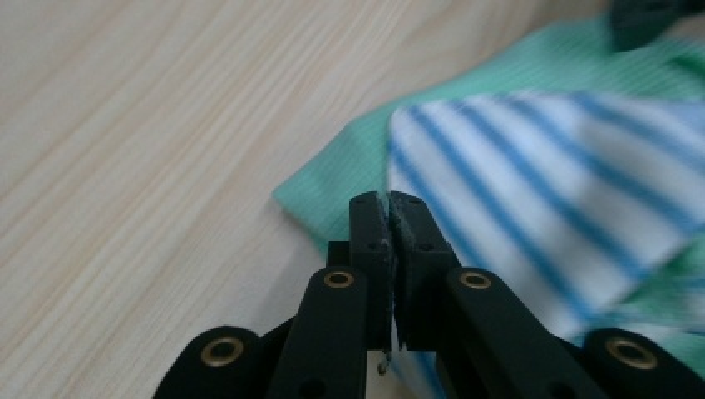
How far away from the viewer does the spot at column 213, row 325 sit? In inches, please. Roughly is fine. The depth is 5 inches.
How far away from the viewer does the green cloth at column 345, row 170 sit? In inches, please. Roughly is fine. The depth is 6 inches.
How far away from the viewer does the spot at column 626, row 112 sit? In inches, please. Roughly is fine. The depth is 5 inches.
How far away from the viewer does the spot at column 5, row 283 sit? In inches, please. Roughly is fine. The depth is 5 inches.
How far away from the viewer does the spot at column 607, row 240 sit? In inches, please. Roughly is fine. The depth is 4 inches.
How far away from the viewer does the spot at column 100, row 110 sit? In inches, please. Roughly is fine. The depth is 7 inches.
